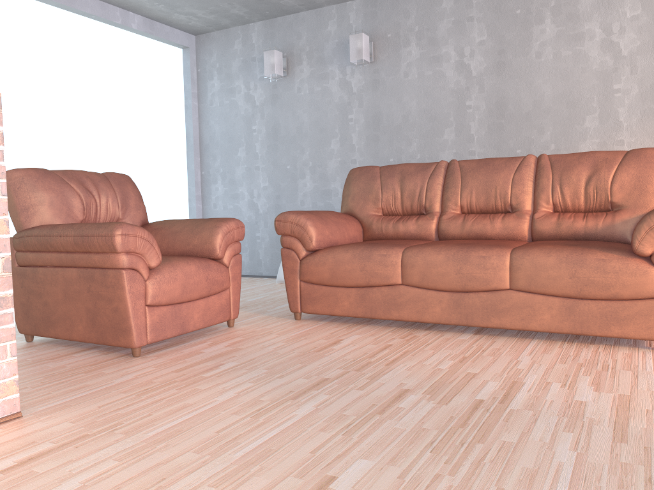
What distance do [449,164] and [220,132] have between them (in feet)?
9.29

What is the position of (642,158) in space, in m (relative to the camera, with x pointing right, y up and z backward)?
(1.74, 0.48, -3.12)

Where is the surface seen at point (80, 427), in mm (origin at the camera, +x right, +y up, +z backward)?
(-767, -570, -1764)

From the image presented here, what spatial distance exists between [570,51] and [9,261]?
154 inches

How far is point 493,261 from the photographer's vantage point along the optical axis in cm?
277

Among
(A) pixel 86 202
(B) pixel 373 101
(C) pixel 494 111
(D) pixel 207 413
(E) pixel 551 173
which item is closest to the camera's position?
(D) pixel 207 413

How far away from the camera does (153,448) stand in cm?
160

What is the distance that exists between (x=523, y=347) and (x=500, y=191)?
3.74 ft

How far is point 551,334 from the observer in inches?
113

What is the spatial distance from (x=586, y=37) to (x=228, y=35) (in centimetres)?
327

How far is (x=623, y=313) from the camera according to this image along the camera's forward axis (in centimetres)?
252

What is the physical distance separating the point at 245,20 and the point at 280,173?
1.49 m

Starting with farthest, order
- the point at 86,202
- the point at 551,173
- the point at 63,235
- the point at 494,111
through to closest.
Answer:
the point at 494,111 → the point at 551,173 → the point at 86,202 → the point at 63,235

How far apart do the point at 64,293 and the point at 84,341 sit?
0.25 meters

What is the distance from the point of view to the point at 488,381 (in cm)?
212

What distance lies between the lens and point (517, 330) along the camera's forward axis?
9.72ft

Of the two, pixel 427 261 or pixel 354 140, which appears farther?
pixel 354 140

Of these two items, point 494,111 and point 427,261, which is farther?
point 494,111

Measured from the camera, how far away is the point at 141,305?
260cm

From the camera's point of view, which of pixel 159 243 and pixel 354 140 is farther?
pixel 354 140

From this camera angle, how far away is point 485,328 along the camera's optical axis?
3.04m

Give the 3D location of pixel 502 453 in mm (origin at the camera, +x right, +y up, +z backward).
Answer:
(465, -555, -1504)

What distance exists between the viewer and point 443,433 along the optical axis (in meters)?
1.65
